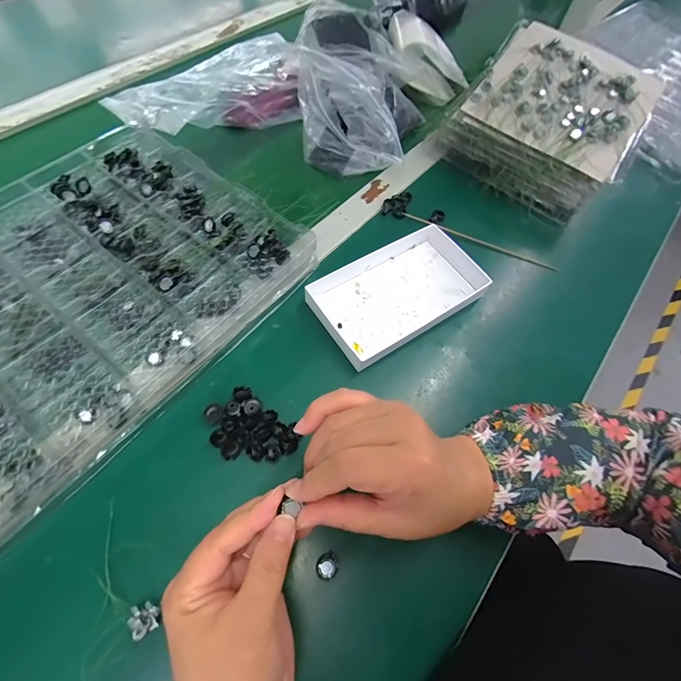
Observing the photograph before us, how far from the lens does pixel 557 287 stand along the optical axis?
17.07 inches

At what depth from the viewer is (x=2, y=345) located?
1.053ft

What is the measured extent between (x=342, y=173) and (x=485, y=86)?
0.683 ft

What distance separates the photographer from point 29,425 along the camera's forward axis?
0.940 feet

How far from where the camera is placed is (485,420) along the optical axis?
0.278 m

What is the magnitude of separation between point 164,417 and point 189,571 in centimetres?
15.3

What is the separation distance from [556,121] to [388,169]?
20.9 cm

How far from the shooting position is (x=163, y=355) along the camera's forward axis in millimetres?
326

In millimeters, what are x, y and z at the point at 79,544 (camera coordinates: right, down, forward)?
(-191, 149, 261)

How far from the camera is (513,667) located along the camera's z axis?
277 mm

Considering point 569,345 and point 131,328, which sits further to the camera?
point 569,345

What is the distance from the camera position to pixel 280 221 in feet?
1.276

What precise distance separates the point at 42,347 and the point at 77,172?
22.3 cm

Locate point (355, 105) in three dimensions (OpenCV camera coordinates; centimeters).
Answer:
(2.0, -30.0, 45.7)

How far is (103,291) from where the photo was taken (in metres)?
0.357

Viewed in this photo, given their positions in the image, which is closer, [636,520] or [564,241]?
[636,520]

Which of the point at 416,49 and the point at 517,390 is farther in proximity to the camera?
the point at 416,49

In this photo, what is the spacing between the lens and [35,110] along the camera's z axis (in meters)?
0.500

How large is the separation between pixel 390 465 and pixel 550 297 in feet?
1.173

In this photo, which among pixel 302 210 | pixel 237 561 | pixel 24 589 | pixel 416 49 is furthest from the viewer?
pixel 416 49

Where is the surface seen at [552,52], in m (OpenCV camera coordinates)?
(0.276, -0.374, 0.465)

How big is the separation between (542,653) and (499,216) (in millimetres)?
464

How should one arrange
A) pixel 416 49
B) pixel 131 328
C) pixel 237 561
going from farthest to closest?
pixel 416 49, pixel 131 328, pixel 237 561
